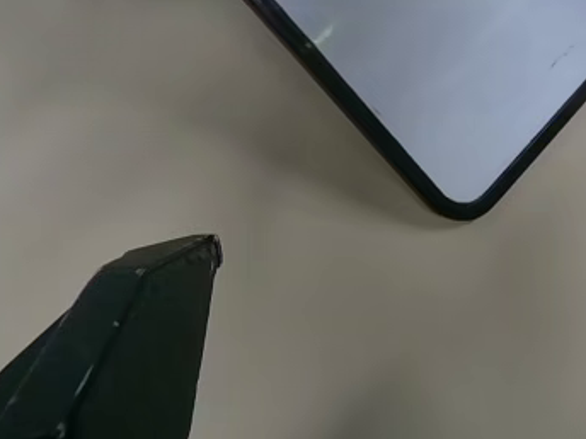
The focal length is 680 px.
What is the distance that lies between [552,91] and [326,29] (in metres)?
0.058

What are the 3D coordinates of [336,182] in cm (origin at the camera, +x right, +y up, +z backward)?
(1.1, 0.9, -16.7)

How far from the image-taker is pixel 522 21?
0.157 metres

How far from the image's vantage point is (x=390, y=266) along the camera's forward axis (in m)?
0.156

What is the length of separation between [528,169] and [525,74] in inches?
0.94

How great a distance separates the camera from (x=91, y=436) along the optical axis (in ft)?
0.212

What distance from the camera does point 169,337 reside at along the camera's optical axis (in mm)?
83

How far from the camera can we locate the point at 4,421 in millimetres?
64

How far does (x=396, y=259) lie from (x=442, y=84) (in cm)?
4.3

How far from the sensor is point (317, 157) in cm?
17.0

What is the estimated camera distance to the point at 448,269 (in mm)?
154

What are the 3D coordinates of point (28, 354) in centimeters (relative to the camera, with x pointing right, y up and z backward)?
(-2.5, -1.3, -6.9)

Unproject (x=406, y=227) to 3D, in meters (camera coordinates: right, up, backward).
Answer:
(0.028, -0.002, -0.161)

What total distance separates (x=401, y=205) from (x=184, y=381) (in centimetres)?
8.8

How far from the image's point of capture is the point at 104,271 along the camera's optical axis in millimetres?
79

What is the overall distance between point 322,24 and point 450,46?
0.100 feet

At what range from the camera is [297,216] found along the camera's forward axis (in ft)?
0.534
